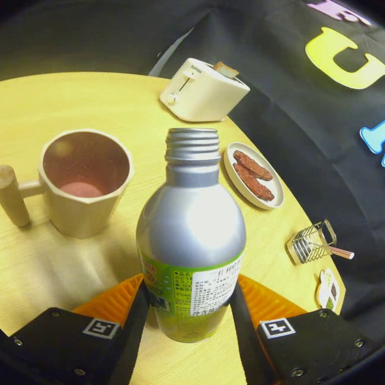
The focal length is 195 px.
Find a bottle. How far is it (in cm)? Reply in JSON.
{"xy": [191, 234], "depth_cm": 8.4}
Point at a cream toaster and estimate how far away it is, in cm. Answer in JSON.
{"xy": [200, 91], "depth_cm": 36.0}
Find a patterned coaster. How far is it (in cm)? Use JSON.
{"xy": [328, 289], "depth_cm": 37.3}
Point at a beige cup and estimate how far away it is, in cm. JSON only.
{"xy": [84, 183], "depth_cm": 22.3}
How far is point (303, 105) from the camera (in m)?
0.519
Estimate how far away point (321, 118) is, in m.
0.497
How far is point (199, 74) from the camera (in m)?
0.333
